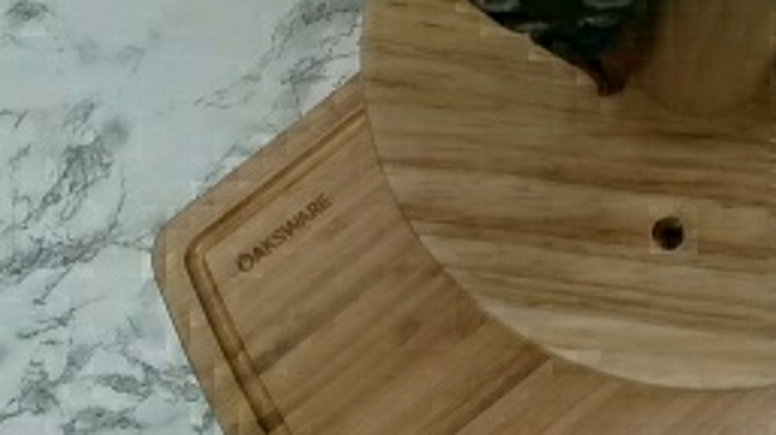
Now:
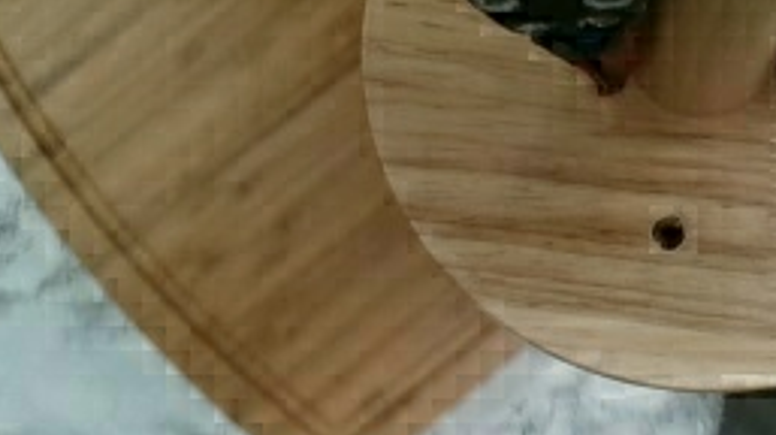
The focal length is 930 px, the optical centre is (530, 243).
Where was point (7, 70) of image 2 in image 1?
[235, 343]
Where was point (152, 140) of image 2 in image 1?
[367, 417]
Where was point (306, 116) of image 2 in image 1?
[519, 396]
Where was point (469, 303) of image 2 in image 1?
out of view
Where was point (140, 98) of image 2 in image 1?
[357, 374]
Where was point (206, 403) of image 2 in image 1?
out of view
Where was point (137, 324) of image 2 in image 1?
out of view
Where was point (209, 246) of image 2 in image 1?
out of view
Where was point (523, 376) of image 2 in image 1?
out of view
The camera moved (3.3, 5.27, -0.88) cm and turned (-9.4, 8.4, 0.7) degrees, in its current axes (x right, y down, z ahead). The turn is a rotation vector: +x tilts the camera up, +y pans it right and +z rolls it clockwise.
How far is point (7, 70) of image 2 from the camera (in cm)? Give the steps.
In image 1: (235, 343)
Lens distortion: small
Without the rotation = (235, 343) rotated by (9.4, -8.4, -0.7) degrees = (78, 196)
Shift in y = 196 - 70 = 126 px
Pixels from centre = 196 - 243 = -47 px
Depth = (focal length * move down - pixels from centre * move ahead) / shift = (930 * 5.27 - (-47) * (-0.88)) / 126 = (4901.1 - 41.36) / 126 = 4859.74 / 126 = 38.6 cm
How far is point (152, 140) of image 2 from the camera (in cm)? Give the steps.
In image 1: (367, 417)
Lens distortion: small
Without the rotation = (367, 417) rotated by (9.4, -8.4, -0.7) degrees = (227, 269)
Shift in y = 269 - 140 = 129 px
Pixels from centre = 269 - 243 = 26 px
Depth = (focal length * move down - pixels from centre * move ahead) / shift = (930 * 5.27 - 26 * (-0.88)) / 129 = (4901.1 - (-22.88)) / 129 = 4923.98 / 129 = 38.2 cm
